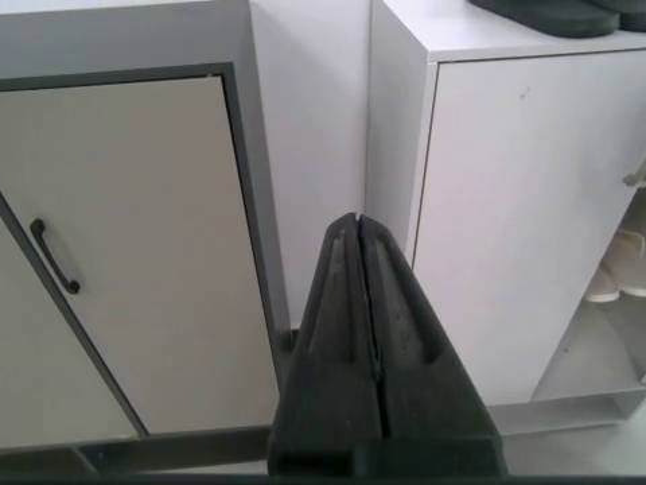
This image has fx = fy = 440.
1. hey which is further back, pixel <524, 125> or pixel <587, 454>
It would be pixel <587, 454>.
2. Tell me by how much pixel <197, 302> is farther from the camera than pixel <479, 46>.
My estimate is 6.7 inches.
3. Estimate the distance from the camera to pixel <399, 86>.
The camera is 18.9 inches from pixel <399, 86>.
4. What depth would a depth sensor at the camera report for pixel <382, 47>?
Somewhere near 21.2 inches.
